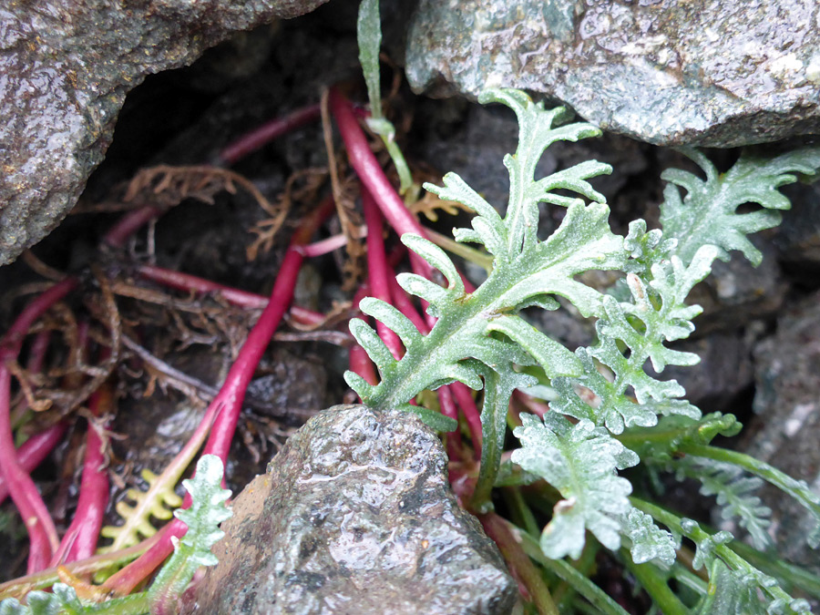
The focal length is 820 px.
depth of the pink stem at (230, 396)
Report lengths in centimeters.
Maybe 12.9 cm.
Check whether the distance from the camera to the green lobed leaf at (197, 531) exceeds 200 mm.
No.
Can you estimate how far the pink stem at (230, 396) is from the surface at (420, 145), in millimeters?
It comes to 59 mm.
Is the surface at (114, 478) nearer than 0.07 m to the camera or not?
No.
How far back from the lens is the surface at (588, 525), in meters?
0.090 m or so.
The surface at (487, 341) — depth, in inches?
Roughly 4.3 in.
